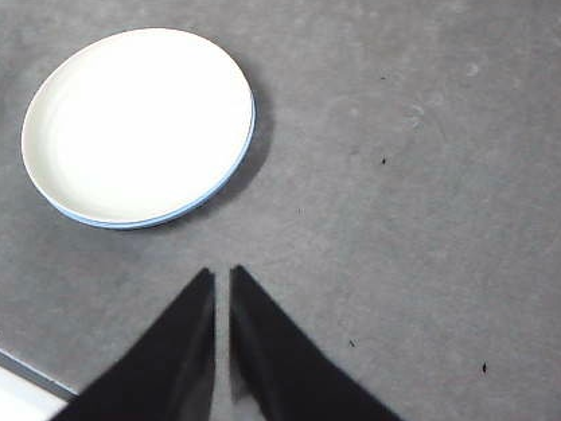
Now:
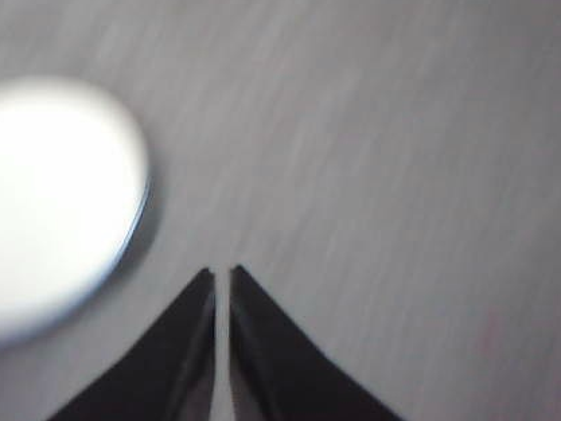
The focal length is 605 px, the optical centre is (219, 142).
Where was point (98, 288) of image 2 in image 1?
[214, 210]
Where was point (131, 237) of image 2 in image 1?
[241, 164]
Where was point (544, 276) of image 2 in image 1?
out of view
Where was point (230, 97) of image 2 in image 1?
[333, 27]
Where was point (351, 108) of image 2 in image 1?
[460, 31]
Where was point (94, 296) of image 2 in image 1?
[210, 217]
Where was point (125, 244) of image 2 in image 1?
[236, 170]
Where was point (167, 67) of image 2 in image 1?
[269, 1]
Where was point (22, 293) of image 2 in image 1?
[147, 214]
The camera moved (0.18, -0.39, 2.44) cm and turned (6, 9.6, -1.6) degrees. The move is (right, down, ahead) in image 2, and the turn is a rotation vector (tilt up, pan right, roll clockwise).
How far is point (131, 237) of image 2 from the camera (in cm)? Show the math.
In image 1: (241, 164)
Lens distortion: small
Corrected for the turn = (241, 164) rotated by (-6, -9.6, 1.6) degrees = (137, 228)
Shift in y = 228 - 237 = -9 px, too small to triangulate
Depth by eye: about 47.3 cm
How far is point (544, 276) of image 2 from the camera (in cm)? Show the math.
In image 1: out of view, so can't triangulate
Depth by eye: about 44.4 cm
